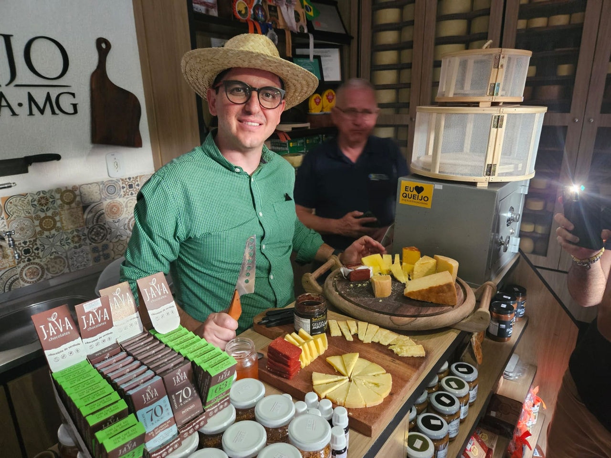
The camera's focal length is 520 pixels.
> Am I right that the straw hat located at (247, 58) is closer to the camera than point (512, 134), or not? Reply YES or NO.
YES.
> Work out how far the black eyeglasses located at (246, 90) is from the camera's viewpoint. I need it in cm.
Roughly 124.2 cm.
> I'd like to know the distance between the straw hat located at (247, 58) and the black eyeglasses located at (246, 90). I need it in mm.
Roughly 74 mm.
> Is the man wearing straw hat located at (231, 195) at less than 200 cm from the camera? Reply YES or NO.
YES.
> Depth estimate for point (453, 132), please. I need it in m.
Roughly 1.402 m.
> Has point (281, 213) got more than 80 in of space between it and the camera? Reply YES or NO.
NO.
